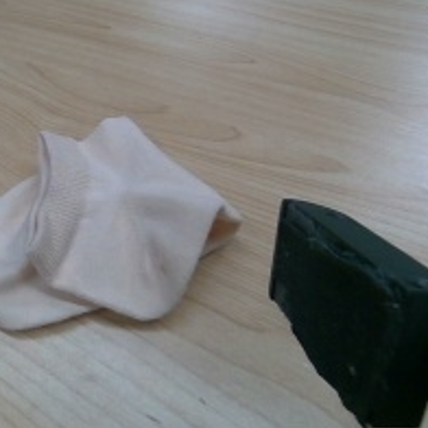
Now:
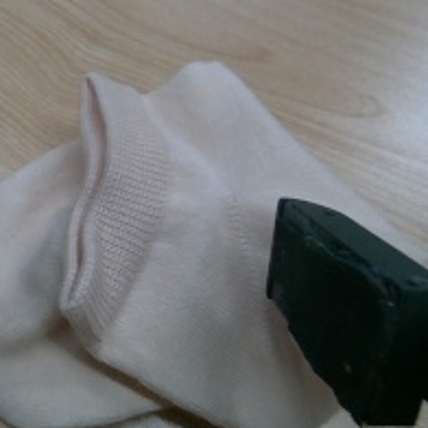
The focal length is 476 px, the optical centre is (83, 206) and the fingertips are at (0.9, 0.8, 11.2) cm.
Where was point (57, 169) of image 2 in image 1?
[28, 190]
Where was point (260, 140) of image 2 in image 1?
[145, 158]
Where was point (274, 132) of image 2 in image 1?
[153, 152]
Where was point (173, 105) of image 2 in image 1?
[96, 145]
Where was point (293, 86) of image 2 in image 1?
[183, 126]
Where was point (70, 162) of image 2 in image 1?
[34, 184]
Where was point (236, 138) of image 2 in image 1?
[131, 158]
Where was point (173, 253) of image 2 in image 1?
[92, 224]
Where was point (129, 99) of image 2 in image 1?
[67, 144]
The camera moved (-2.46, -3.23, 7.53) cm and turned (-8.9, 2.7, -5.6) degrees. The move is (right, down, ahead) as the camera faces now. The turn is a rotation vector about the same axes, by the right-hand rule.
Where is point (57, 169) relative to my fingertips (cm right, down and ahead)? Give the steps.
In image 1: (28, 190)
Lens distortion: small
Corrected for the turn = (28, 190) rotated by (8.9, -2.7, 5.6) degrees = (9, 108)
Parallax in y = 108 - 169 = -61 px
Pixels from centre = 108 - 206 = -98 px
Depth = (focal length * move down - pixels from centre * move ahead) / parallax = (476 * (-3.23) - (-98) * 7.53) / (-61) = (-1537.48 - (-737.94)) / (-61) = -799.54 / (-61) = 13.1 cm
Right of the camera = (x - centre x) * depth / focal length = (57 - 83) * 13.1 / 476 = -0.7 cm
Down from the camera = (y - centre y) * depth / focal length = (169 - 206) * 13.1 / 476 = -1.0 cm
From the fingertips = (right, down, depth) - fingertips = (-0.7, -1.0, 13.1) - (0.9, 0.8, 11.2) = (-1.6, -1.8, 1.9) cm
Between the fingers? no
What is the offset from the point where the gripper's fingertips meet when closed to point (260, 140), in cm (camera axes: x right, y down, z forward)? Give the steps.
In image 1: (145, 158)
Lens distortion: small
Corrected for the turn = (145, 158) rotated by (8.9, -2.7, 5.6) degrees = (132, 87)
Parallax in x = 132 - 260 = -128 px
Pixels from centre = 132 - 83 = 49 px
Depth = (focal length * move right - pixels from centre * move ahead) / parallax = (476 * (-2.46) - 49 * 7.53) / (-128) = (-1170.96 - 368.97) / (-128) = -1539.93 / (-128) = 12.0 cm
Right of the camera = (x - centre x) * depth / focal length = (260 - 83) * 12.0 / 476 = 4.5 cm
Down from the camera = (y - centre y) * depth / focal length = (140 - 206) * 12.0 / 476 = -1.7 cm
From the fingertips = (right, down, depth) - fingertips = (4.5, -1.7, 12.0) - (0.9, 0.8, 11.2) = (3.6, -2.5, 0.8) cm
Between the fingers? no
